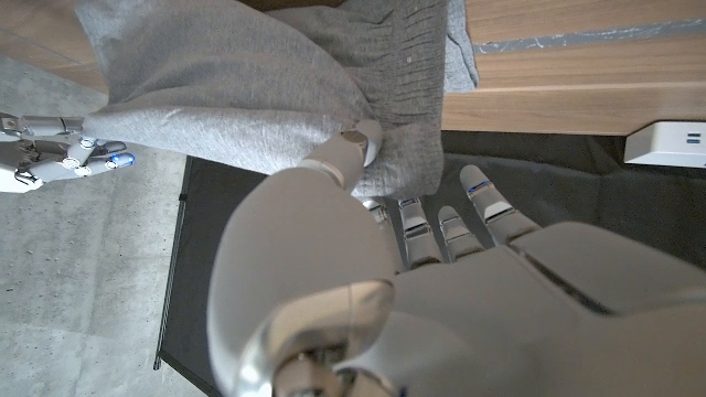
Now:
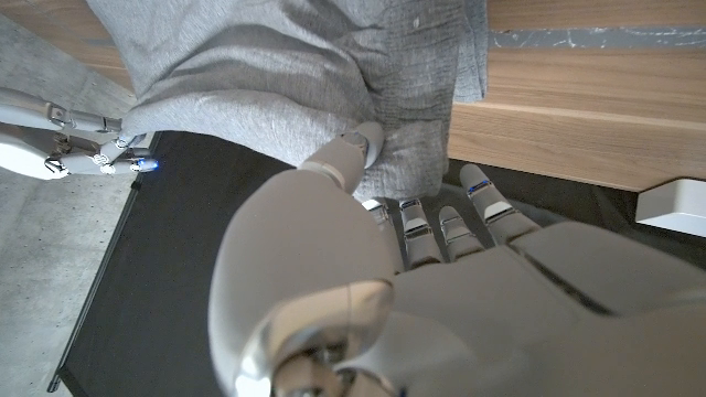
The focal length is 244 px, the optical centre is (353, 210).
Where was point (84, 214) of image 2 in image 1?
[147, 229]
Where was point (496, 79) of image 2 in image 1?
[486, 73]
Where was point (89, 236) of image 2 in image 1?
[154, 246]
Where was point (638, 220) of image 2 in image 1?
[626, 160]
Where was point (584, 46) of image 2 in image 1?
[550, 46]
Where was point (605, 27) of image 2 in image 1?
[562, 33]
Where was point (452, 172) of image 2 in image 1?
[460, 143]
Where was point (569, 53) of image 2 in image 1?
[541, 51]
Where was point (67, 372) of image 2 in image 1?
[165, 353]
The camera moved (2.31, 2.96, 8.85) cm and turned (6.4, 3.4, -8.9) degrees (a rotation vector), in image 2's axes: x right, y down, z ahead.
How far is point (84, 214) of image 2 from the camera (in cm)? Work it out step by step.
In image 1: (147, 229)
Lens distortion: small
Corrected for the turn = (147, 229) rotated by (-6.4, -3.4, 8.9) degrees = (116, 223)
Disparity in x = 116 − 84 = 32 px
Pixels from centre = 116 − 353 = -237 px
Depth = (focal length × move right − pixels from centre × move ahead) ÷ disparity = (244 × 2.31 − (-237) × 8.85) ÷ 32 = (563.64 − (-2097.45)) ÷ 32 = 2661.09 ÷ 32 = 83.2 cm
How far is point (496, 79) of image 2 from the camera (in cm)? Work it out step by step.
In image 1: (486, 73)
Lens distortion: small, but non-square pixels can throw off triangulation
Depth by eye ≈ 27.8 cm
